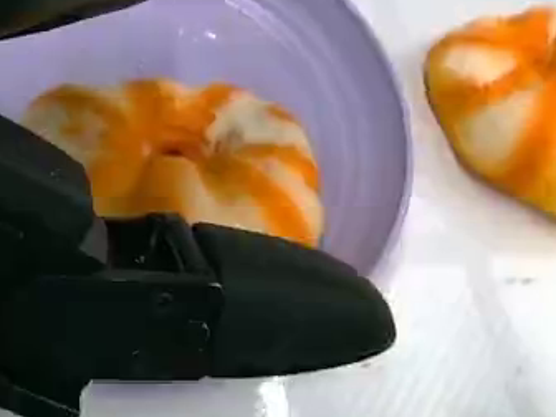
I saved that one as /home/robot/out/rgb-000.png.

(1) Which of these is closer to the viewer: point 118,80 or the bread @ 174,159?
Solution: bread @ 174,159
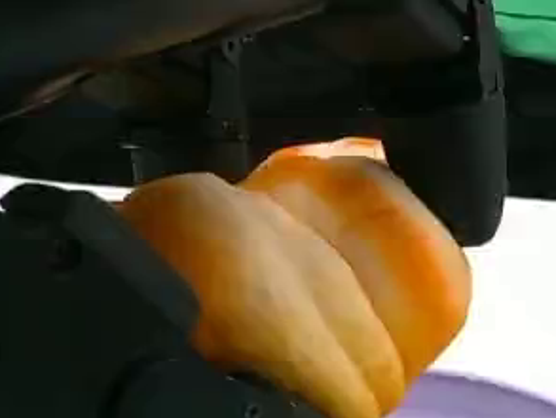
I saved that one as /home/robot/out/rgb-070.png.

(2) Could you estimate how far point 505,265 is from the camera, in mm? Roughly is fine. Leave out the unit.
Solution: 418
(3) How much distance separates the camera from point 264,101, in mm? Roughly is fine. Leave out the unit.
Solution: 634
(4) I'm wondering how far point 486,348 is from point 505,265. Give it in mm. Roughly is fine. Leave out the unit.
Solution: 90
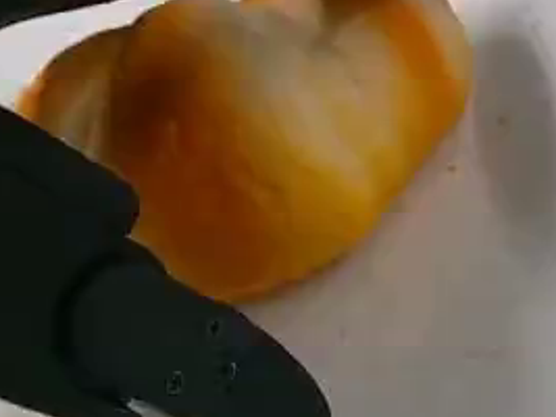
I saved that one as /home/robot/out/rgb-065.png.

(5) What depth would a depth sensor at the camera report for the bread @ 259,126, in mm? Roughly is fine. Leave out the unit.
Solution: 135
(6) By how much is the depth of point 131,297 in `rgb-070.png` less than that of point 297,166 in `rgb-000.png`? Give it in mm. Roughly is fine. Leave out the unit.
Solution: 119
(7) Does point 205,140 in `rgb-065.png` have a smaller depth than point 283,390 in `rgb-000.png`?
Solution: Yes.
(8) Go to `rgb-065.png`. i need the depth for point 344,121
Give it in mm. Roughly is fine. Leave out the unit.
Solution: 145
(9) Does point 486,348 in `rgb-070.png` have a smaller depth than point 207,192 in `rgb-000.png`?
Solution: No.
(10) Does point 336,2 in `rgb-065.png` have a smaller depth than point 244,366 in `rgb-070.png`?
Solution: No.
